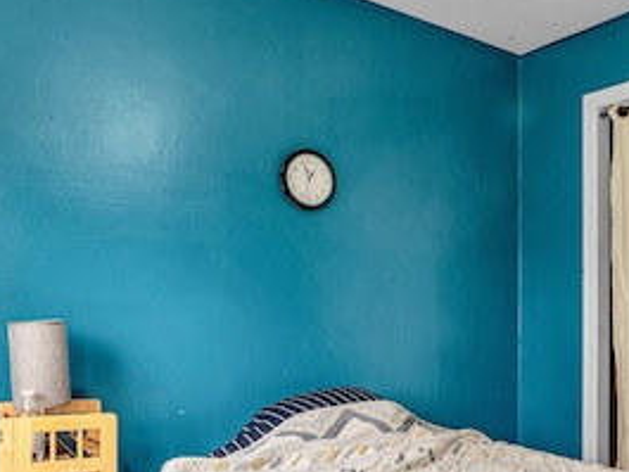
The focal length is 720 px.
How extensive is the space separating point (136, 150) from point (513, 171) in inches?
77.7

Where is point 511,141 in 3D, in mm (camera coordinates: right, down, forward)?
(1086, -522, 3870)

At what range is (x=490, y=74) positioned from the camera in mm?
3819

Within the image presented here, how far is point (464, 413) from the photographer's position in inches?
139

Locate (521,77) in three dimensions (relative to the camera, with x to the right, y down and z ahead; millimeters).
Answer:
(1151, -882, 3926)

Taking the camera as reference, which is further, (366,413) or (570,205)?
(570,205)

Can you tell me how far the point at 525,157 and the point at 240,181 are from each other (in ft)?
5.36

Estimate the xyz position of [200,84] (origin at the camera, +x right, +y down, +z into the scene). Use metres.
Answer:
(-0.41, -0.58, 3.01)

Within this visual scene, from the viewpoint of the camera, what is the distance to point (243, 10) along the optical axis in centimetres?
312

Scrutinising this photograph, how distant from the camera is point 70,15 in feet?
9.19

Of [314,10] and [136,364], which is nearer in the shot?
[136,364]

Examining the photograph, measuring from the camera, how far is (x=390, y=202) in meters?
3.42

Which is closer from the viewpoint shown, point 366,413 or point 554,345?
point 366,413

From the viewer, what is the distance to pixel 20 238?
265cm

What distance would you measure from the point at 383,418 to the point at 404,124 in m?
1.46

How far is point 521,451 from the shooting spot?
263 centimetres

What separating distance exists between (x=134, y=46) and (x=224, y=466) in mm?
1552

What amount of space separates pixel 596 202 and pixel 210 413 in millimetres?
2027

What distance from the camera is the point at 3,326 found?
102 inches

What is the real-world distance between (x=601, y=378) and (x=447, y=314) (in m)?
0.83

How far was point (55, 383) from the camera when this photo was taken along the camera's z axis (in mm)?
2303
